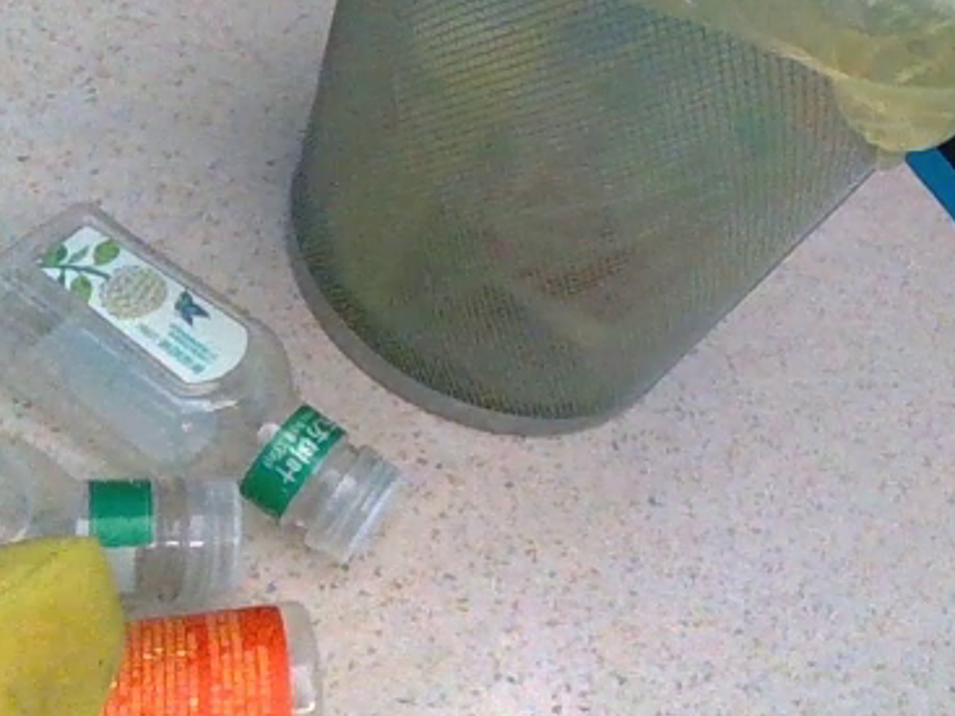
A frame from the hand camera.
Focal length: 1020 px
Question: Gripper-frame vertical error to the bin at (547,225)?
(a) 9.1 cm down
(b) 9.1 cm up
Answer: a

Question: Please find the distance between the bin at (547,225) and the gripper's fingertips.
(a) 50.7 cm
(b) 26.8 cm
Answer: b

